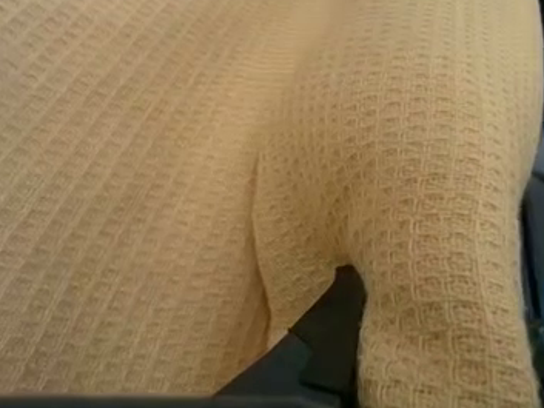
1. Checking: how far is the surface at (8, 33) from the surface at (245, 288)?
7.5 centimetres.
2. What's the range from the camera to the surface at (191, 268)?
11.4 centimetres.
3. Range to the surface at (245, 288)?
11.7 centimetres.
4. Range to the surface at (65, 148)?
11.2 centimetres.
